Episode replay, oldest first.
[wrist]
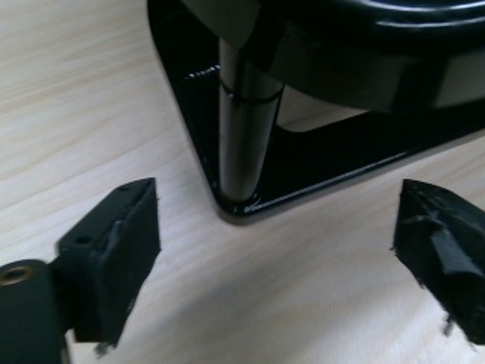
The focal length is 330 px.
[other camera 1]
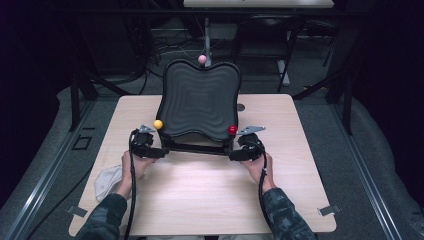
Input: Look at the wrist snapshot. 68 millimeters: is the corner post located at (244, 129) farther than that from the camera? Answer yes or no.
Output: yes
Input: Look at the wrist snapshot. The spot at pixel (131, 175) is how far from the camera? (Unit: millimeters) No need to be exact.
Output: 152 millimeters
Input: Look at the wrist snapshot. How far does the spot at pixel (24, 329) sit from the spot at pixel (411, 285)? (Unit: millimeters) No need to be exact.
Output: 138 millimeters
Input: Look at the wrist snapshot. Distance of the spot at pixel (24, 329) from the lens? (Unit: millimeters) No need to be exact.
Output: 51 millimeters
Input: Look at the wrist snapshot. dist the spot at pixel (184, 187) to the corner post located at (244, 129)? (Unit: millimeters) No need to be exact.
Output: 61 millimeters
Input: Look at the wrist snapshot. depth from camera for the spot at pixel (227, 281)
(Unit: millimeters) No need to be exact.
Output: 135 millimeters
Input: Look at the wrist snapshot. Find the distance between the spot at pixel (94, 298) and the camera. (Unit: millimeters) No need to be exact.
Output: 65 millimeters
